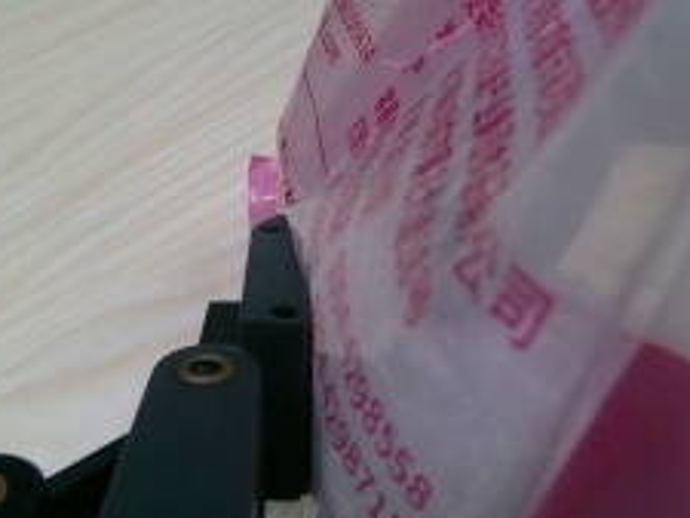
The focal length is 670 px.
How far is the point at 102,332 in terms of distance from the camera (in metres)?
0.197

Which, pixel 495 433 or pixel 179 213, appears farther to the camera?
pixel 179 213

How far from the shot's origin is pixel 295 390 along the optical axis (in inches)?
3.44

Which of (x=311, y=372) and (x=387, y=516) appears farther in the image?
(x=311, y=372)

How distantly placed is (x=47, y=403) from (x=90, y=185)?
0.284 ft

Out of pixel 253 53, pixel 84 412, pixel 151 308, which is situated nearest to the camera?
pixel 84 412

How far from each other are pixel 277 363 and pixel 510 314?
0.039 metres

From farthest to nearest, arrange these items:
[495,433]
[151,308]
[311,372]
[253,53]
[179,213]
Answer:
1. [253,53]
2. [179,213]
3. [151,308]
4. [311,372]
5. [495,433]

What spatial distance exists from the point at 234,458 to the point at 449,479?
0.020 metres

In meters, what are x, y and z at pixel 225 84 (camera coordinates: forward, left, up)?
(0.272, 0.049, 0.072)

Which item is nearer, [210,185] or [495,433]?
[495,433]

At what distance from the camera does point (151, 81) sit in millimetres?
274

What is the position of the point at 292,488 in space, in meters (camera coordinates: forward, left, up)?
(0.085, 0.007, -0.030)

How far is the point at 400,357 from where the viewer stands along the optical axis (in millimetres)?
67

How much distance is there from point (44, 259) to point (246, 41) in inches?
5.31

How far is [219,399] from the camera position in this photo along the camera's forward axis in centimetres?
7.3

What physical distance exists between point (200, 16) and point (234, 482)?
0.283 m

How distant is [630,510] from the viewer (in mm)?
57

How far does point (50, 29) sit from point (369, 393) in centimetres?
29.3

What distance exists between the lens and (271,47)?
287 mm

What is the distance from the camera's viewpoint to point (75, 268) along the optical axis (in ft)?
0.696

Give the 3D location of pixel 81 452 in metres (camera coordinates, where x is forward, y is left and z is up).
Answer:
(0.173, 0.071, -0.052)

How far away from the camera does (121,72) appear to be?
0.914 ft
